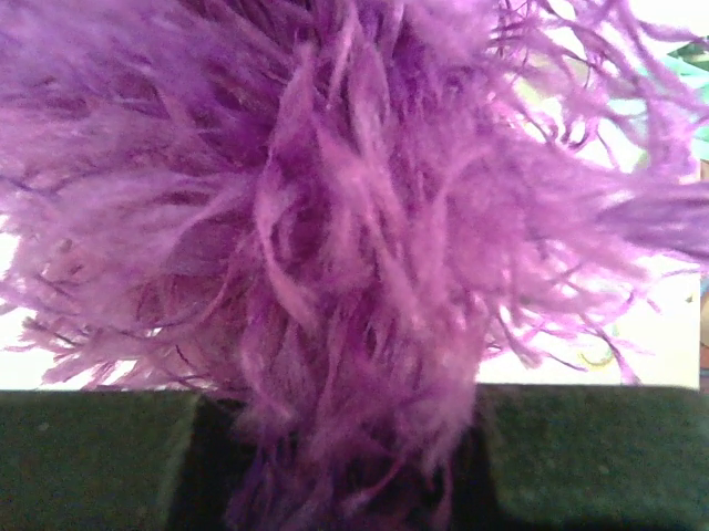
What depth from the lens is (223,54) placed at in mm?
67

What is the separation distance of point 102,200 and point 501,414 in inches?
2.58

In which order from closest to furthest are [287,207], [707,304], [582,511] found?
[582,511], [287,207], [707,304]

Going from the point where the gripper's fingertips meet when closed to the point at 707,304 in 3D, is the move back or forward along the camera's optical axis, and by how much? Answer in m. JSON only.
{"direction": "forward", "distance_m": 0.550}

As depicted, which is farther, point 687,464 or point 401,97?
point 401,97

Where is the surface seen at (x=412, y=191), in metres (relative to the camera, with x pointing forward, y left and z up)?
(0.061, -0.008, 0.010)

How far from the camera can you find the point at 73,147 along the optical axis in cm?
6.9

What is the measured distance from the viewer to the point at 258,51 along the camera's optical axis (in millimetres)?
66

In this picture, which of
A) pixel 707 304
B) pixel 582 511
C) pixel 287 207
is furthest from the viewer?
pixel 707 304

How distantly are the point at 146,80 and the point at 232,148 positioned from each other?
1.7 centimetres

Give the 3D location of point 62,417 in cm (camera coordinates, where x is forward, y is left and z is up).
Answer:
(3.3, 2.3, -1.2)

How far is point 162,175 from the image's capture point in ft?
0.225

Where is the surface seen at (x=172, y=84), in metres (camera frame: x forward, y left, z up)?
(0.068, 0.029, 0.028)

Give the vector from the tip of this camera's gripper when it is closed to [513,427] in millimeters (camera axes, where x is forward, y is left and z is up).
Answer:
(-108, -17, 2)

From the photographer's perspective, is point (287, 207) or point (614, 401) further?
point (287, 207)

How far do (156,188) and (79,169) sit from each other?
0.53 inches

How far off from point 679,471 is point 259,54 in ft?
0.230

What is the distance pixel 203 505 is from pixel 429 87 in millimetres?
62

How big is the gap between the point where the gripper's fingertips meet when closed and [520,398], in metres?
0.111

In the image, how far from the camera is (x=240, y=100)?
0.220 feet

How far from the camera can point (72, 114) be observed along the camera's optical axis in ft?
0.226

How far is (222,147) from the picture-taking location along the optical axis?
68 millimetres

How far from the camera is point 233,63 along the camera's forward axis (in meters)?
0.067

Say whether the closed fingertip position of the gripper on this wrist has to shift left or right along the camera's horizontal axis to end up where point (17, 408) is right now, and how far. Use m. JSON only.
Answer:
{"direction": "left", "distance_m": 0.024}

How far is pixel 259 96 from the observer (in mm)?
67

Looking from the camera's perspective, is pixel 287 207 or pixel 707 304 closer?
pixel 287 207
